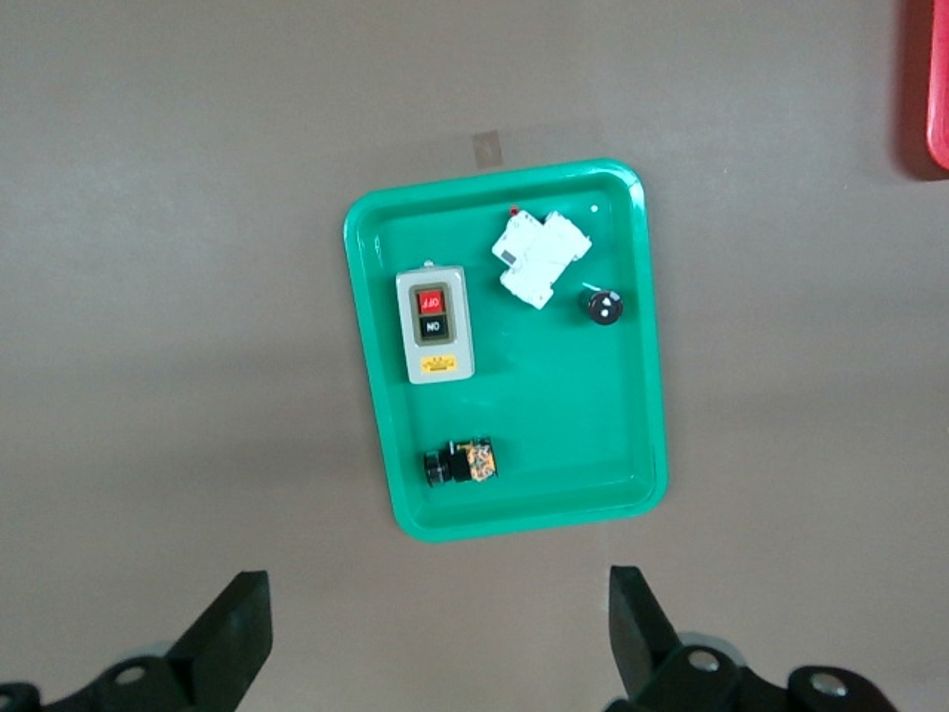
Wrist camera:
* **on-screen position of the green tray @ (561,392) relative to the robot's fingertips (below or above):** Above
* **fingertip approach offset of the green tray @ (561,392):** 39.3 cm
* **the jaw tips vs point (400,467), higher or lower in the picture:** Lower
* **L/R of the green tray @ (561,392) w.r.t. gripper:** Right
